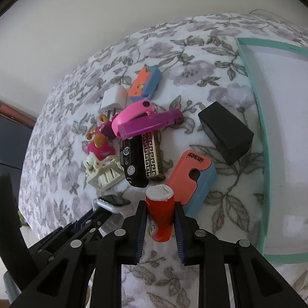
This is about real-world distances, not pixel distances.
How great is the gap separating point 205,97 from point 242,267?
0.624 feet

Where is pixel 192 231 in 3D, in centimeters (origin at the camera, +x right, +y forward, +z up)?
(2.3, 7.5, -4.5)

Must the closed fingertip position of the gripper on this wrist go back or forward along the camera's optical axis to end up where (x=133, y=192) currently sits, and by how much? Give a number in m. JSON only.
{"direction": "forward", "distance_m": 0.057}

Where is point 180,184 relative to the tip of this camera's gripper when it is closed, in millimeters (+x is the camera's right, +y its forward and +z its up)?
(21, 13, 18)

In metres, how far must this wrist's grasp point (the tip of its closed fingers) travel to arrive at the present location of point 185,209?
0.026

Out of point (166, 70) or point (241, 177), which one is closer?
point (241, 177)

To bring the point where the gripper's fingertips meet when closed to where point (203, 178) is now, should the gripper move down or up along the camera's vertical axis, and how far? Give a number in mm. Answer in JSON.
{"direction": "up", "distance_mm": 25}

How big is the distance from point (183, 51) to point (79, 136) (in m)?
0.273

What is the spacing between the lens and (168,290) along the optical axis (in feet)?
0.384

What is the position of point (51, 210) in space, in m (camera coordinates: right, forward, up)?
(-0.250, 0.269, -0.129)

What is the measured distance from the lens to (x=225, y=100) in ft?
0.537

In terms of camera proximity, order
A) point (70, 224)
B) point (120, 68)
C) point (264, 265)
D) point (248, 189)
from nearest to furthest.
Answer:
1. point (264, 265)
2. point (248, 189)
3. point (70, 224)
4. point (120, 68)

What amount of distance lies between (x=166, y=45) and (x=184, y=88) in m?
0.159

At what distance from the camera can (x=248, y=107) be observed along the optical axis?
14.7 cm

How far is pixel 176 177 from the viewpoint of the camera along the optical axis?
0.467 ft

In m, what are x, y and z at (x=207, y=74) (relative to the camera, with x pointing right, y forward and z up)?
(0.080, 0.189, 0.124)

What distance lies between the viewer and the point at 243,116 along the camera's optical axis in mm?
148

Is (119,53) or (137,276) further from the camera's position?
(119,53)

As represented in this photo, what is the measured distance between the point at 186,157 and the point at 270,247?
0.135 m

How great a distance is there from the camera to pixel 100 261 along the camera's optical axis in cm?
4.9

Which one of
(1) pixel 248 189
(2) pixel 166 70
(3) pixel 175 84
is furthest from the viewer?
(2) pixel 166 70

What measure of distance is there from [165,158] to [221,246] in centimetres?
12.9

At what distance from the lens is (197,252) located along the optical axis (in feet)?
0.197

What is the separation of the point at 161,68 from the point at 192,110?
0.398 feet

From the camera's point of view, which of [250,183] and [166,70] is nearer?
[250,183]

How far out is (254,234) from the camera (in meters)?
0.104

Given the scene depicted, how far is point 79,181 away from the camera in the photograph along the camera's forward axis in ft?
0.792
